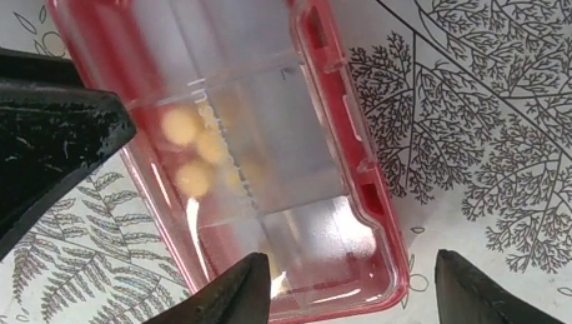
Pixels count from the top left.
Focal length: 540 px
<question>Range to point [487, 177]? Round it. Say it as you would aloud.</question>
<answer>fifteen centimetres</answer>
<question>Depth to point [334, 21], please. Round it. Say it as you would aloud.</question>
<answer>fourteen centimetres</answer>
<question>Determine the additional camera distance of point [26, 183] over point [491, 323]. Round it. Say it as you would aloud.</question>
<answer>four centimetres</answer>
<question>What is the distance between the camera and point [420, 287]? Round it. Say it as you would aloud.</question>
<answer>seventeen centimetres</answer>
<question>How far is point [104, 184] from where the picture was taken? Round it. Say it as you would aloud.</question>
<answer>nineteen centimetres</answer>
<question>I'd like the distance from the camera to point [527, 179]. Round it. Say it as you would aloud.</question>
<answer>fifteen centimetres</answer>
